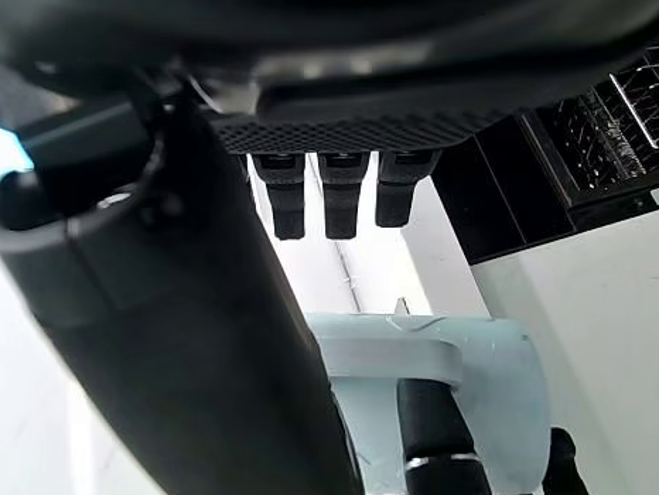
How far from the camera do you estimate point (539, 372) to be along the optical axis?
153 mm

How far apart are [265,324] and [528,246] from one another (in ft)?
1.129

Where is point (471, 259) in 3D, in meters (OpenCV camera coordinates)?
(0.114, 0.011, 0.349)

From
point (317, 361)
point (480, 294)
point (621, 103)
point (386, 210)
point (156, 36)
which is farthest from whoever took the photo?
point (621, 103)

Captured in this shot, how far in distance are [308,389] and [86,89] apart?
0.179 feet

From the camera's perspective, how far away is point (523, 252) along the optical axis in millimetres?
354

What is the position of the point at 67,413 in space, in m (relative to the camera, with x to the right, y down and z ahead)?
(-0.490, 0.311, 0.762)

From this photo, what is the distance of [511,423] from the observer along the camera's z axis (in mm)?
147

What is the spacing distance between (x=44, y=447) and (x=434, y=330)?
2.892 ft

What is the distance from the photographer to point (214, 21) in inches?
1.73

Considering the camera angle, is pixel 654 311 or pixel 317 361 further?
pixel 654 311

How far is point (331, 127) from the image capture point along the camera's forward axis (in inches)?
2.78

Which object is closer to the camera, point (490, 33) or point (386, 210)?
point (490, 33)

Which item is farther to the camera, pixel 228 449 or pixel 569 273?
pixel 569 273

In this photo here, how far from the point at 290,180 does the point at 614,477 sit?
1.045 feet

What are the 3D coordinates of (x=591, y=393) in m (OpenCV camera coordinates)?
(0.192, 0.108, 0.316)

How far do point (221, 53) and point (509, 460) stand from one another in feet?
0.526

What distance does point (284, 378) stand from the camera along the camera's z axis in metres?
0.065

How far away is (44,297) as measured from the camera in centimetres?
4.7

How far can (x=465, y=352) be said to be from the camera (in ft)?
0.497

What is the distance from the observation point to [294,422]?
6.9 centimetres

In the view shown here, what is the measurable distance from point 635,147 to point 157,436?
18.36 inches

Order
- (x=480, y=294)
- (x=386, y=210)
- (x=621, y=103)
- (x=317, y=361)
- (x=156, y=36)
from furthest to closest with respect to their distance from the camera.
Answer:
1. (x=621, y=103)
2. (x=480, y=294)
3. (x=386, y=210)
4. (x=317, y=361)
5. (x=156, y=36)
